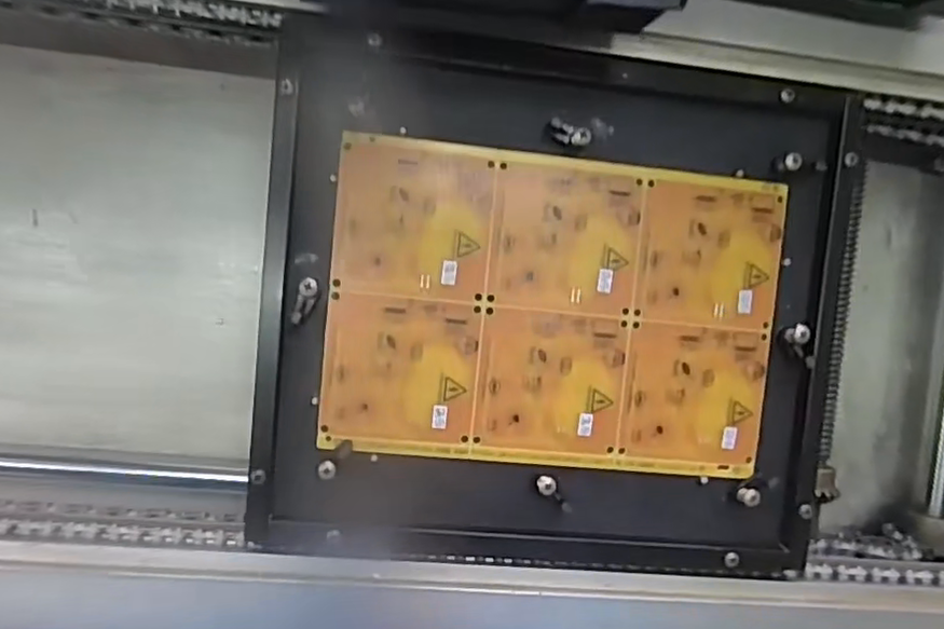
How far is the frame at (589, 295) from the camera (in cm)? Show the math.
Edge pixels: (262, 295), (845, 295)
Physical size ≈ 27.9 cm
Size in pixels = 845 − 262 = 583 px
Focal length ≈ 670 px
Depth = focal length × physical size ÷ size in pixels = 670 × 27.9 ÷ 583 = 32.1 cm
